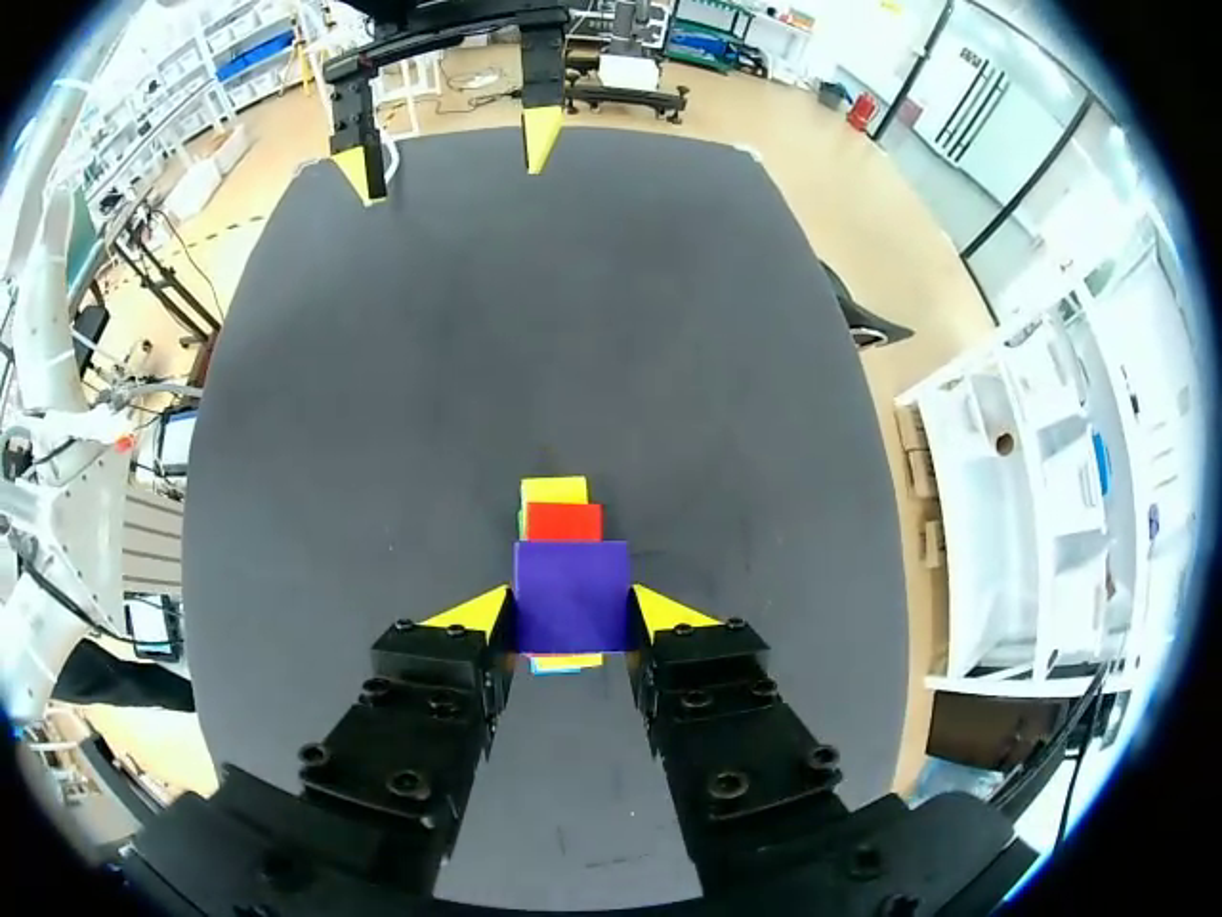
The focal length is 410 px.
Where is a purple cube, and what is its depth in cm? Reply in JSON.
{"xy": [569, 583], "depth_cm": 12.1}
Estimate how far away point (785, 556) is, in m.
0.273
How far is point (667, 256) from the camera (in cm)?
35.5
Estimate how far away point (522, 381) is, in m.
0.300
